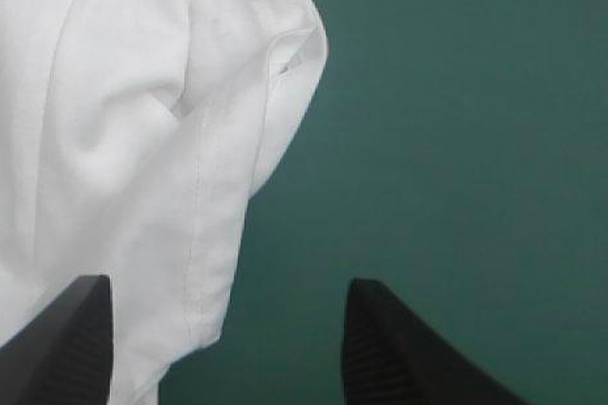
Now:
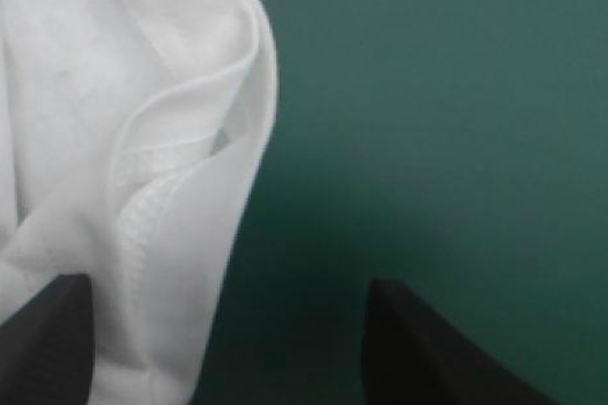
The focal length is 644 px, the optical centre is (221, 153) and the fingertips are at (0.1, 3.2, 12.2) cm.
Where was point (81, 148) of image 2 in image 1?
[220, 59]
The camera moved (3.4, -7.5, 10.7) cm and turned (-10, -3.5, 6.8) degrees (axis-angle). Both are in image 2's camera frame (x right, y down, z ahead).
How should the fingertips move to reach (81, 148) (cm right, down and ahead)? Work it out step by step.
Same point in image 1: (220, 59)
Lens distortion: small
With the camera's turn undone = (220, 59) rotated by (10, 3.5, -6.8) degrees = (242, -62)
Parallax in y = -62 - 148 = -210 px
Pixels from centre = -62 - 153 = -215 px
Depth = (focal length · move down - pixels from centre · move ahead) / parallax = (644 · (-7.5) - (-215) · 10.7) / (-210) = (-4830 - (-2300.5)) / (-210) = -2529.5 / (-210) = 12.0 cm
Right of the camera = (x - centre x) · depth / focal length = (81 - 221) · 12.0 / 644 = -2.6 cm
Down from the camera = (y - centre y) · depth / focal length = (148 - 153) · 12.0 / 644 = -0.1 cm
Offset = (right, down, depth) - fingertips = (-2.6, -0.1, 12.0) - (0.1, 3.2, 12.2) = (-2.7, -3.3, -0.2) cm
Is that point where the fingertips would close? no
